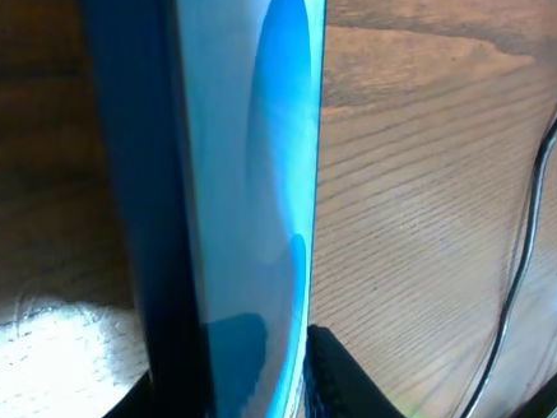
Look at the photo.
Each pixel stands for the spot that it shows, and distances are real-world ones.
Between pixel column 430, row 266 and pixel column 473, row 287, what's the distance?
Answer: ~2.3 inches.
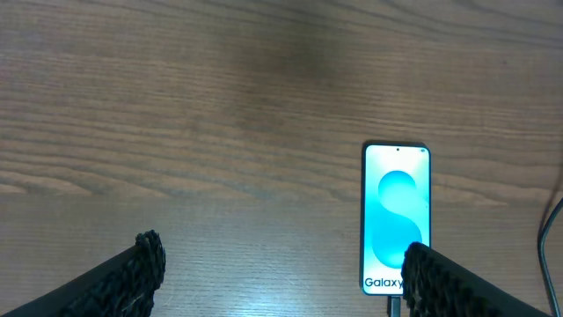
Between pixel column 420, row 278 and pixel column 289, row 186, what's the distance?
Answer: ~8.5 inches.
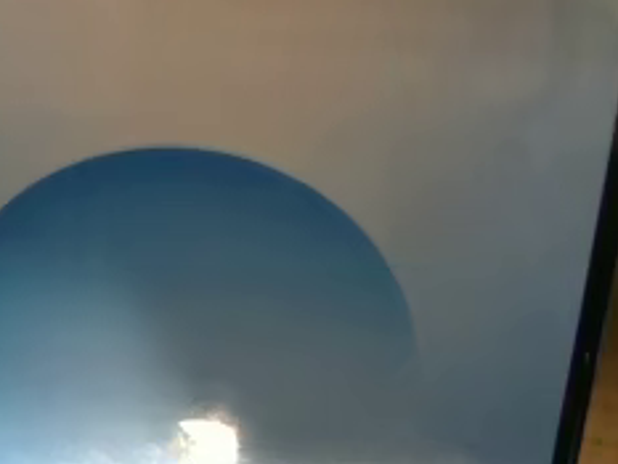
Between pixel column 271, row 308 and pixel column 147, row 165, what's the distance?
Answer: ~0.7 inches.
